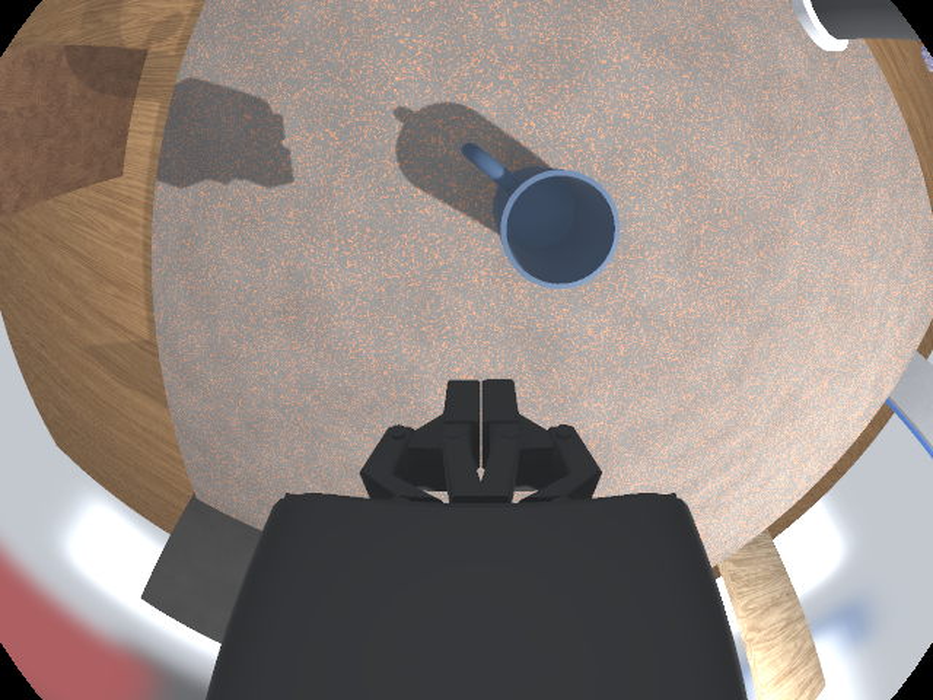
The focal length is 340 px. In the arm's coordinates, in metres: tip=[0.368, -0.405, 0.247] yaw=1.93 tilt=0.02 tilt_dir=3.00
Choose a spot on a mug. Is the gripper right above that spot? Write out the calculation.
Mug: at (551, 220)
Going straight down, the gripper lands at: (478, 263)
Offset right in the picture ≈ 0.056 m
Offset up in the picture ≈ 0.036 m
Picture right, in the arm's axes = (cos(yaw), sin(yaw)) = (cos(1.93), sin(1.93)) = (-0.352, 0.936)
Picture up, in the arm's axes = (-sin(yaw), cos(yaw)) = (-0.936, -0.352)
Move = offset right × picture right + offset up × picture up = 0.056 × (-0.352, 0.936) + 0.036 × (-0.936, -0.352) = (-0.053, 0.040) m
New position = tip + move = (0.368, -0.405) + (-0.053, 0.040) = (0.315, -0.365) m
Length of the move = √((-0.053)² + 0.040²) = 0.066 m
Lined up (within 0.02 m)? 0.066 ≥ 0.02, so no
